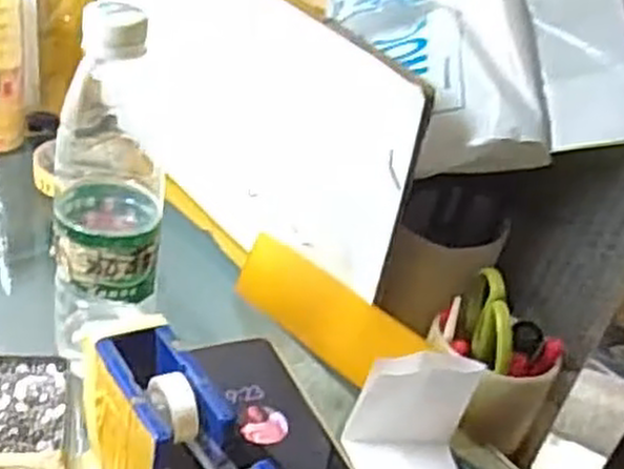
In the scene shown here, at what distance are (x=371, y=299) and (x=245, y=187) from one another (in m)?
0.153

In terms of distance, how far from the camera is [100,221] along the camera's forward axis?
50.4 centimetres

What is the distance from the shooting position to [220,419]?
386mm

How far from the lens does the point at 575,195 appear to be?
560mm

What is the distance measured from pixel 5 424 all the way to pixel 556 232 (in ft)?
1.233

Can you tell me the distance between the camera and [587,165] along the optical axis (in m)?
0.550

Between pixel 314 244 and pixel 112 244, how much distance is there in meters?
0.175

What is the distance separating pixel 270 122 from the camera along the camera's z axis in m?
0.608

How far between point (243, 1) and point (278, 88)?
0.222ft

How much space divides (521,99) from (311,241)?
6.61 inches

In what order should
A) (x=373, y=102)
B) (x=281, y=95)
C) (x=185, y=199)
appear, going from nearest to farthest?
1. (x=373, y=102)
2. (x=281, y=95)
3. (x=185, y=199)

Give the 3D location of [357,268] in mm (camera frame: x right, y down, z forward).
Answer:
(28, 24, 554)

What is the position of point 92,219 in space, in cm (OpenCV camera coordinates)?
(-13.7, -1.0, 50.1)

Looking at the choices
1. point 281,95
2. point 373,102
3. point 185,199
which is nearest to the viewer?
point 373,102

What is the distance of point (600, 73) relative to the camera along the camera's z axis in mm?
504

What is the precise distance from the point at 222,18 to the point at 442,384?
32.4 cm

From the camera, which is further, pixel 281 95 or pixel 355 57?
pixel 281 95

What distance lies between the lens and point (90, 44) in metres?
0.408

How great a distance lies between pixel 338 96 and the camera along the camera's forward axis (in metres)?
0.536

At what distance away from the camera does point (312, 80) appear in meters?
0.553

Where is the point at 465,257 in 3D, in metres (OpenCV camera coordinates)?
(0.104, 0.018, 0.593)

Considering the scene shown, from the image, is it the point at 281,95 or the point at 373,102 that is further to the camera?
the point at 281,95
